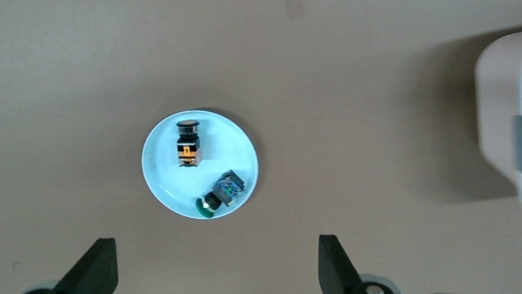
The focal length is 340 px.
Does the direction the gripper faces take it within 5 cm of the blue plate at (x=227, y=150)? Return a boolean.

true

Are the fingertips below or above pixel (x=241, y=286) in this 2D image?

above

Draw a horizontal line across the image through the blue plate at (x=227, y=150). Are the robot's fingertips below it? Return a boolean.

true

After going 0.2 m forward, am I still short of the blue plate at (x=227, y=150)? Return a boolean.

true

